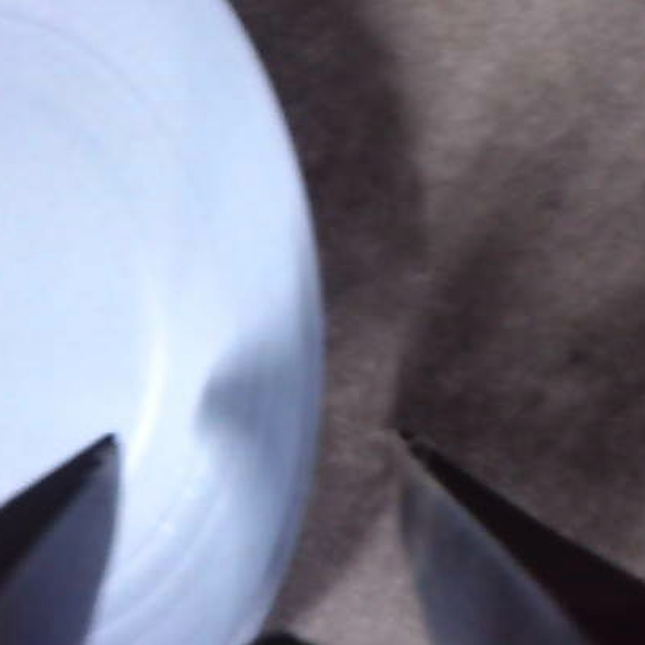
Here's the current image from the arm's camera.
### To aim straight at the plate at (32, 243), how far up or down in the tool frame should the gripper travel?
Up 0.029 meters

### Where does the plate at (32, 243) sit laterally compared with the fingertips?
Left 0.053 meters

### After going 0.02 meters forward, am I still short of the plate at (32, 243)? Return a boolean.
True

